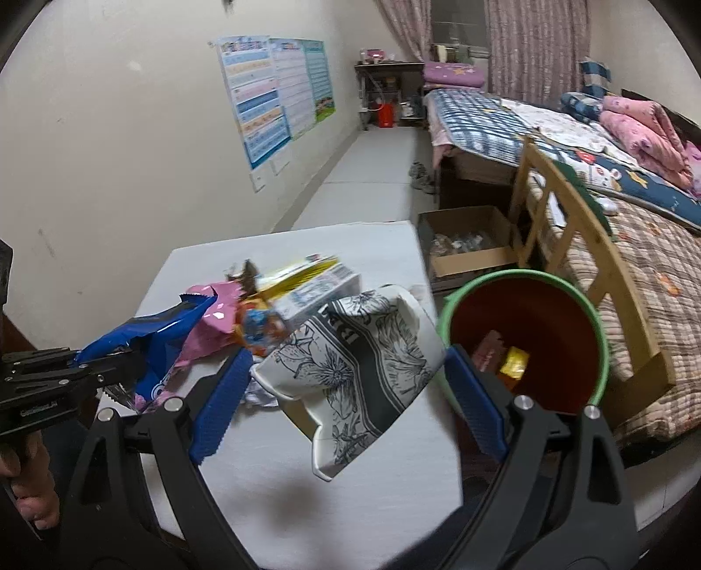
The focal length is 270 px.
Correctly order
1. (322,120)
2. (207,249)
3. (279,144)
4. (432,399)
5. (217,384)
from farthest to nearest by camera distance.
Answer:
1. (322,120)
2. (279,144)
3. (207,249)
4. (432,399)
5. (217,384)

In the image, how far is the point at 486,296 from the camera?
14.09 inches

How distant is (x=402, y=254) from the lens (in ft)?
1.423

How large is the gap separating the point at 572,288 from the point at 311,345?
0.370 meters

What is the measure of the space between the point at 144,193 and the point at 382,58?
276.9cm

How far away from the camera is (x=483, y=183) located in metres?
0.820

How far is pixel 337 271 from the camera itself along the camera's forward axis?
0.350m

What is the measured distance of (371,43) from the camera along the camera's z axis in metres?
2.099

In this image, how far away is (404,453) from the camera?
225mm

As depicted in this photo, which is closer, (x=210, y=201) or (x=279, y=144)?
(x=210, y=201)

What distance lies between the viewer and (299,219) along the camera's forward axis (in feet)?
4.600

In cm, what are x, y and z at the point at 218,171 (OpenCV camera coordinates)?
(-45.9, -36.5, 82.5)

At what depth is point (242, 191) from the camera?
97.0 centimetres

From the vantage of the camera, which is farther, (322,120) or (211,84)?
(322,120)

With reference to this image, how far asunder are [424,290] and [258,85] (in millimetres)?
1115

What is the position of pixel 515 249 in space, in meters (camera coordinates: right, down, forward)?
(0.544, -0.083, 0.762)

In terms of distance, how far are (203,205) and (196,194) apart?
5.3cm
